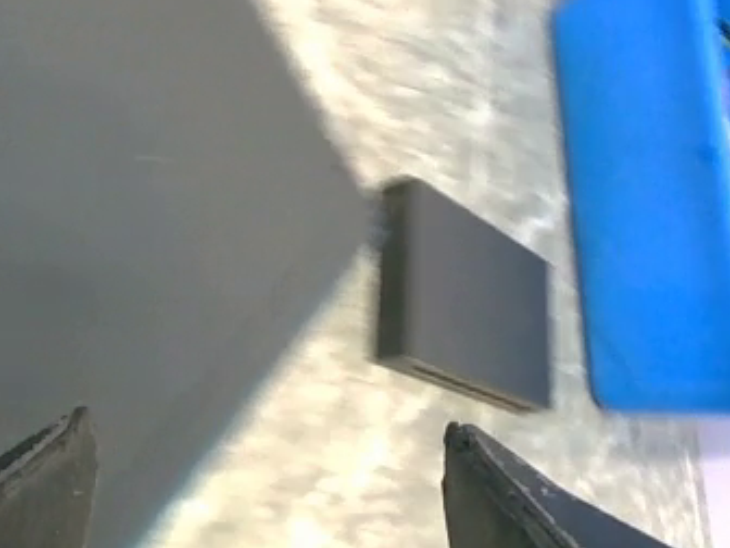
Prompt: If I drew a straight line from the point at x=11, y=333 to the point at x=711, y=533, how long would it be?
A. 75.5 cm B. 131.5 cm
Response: A

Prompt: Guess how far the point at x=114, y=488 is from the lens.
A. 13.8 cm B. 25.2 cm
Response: B

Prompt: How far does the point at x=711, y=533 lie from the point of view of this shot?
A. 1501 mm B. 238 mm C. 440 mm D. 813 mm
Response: D

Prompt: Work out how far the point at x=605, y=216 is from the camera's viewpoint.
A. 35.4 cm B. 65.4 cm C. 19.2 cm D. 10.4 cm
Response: B

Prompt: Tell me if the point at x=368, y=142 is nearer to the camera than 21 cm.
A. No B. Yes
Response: A

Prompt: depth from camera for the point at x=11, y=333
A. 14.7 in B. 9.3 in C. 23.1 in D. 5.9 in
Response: B

